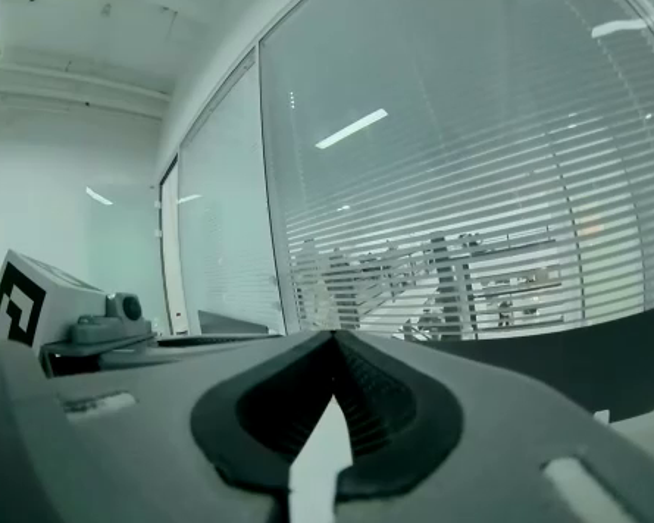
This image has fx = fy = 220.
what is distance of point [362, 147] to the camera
~51.6cm.

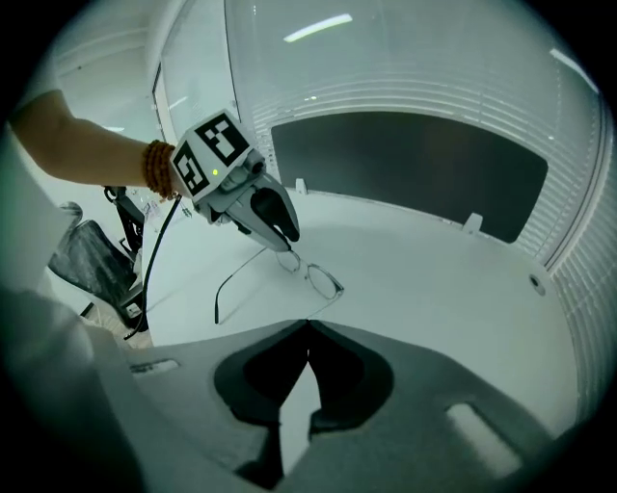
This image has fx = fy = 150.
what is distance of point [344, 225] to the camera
~34.3cm.

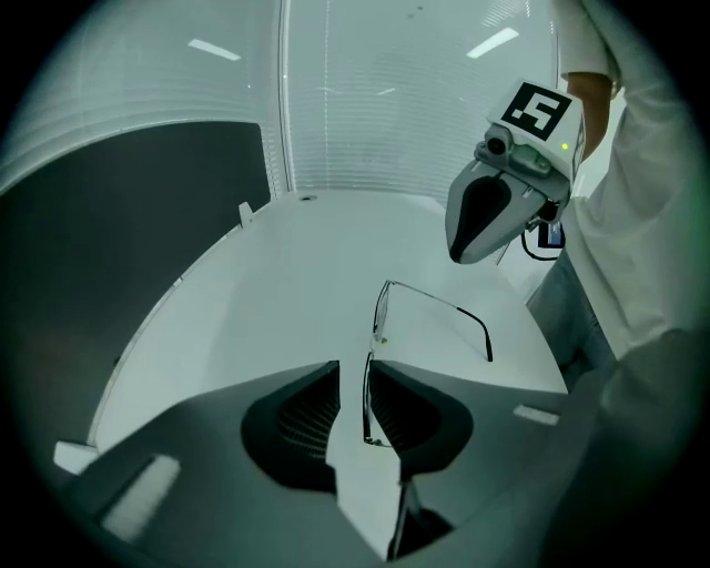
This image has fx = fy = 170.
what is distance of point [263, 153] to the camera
~38.4cm.

